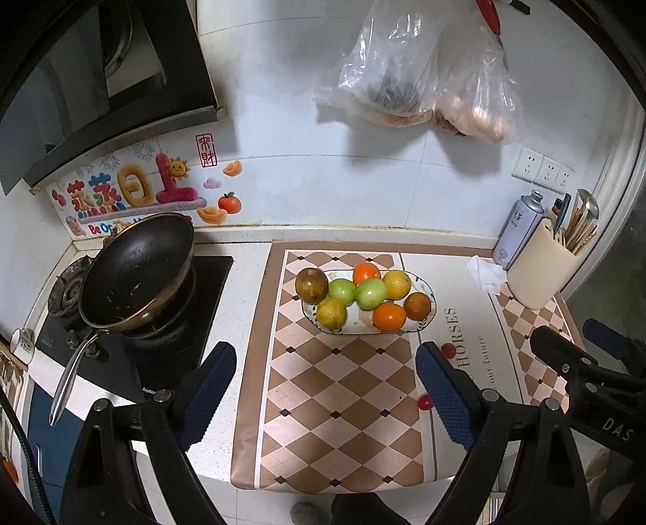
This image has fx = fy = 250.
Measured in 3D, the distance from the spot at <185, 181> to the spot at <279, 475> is 63.7 centimeters.
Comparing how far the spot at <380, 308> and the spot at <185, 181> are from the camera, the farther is the spot at <185, 181>.
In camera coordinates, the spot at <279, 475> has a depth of 28.4 centimeters.
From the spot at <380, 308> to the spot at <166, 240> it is 48.5 centimeters.
